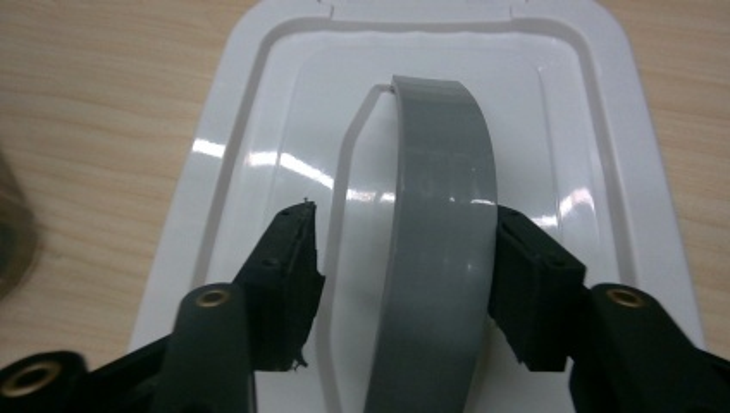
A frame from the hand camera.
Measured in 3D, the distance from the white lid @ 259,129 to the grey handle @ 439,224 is 4.0 inches.
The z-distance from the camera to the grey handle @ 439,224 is 3.0 inches.
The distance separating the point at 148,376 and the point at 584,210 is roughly 5.3 inches.
